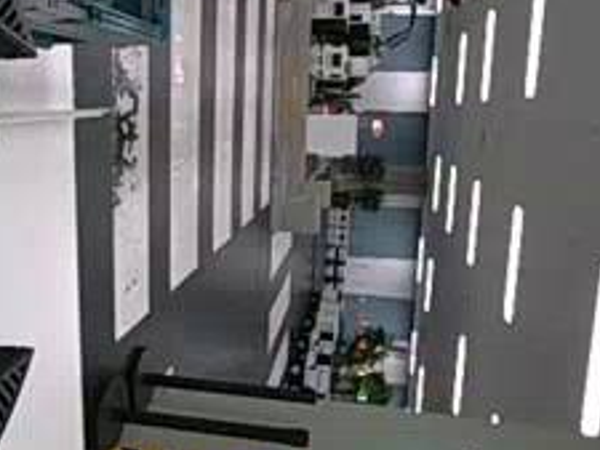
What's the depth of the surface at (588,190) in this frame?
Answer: about 4.53 m
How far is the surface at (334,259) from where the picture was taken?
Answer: about 14.28 m
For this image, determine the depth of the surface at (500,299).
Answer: about 6.91 m
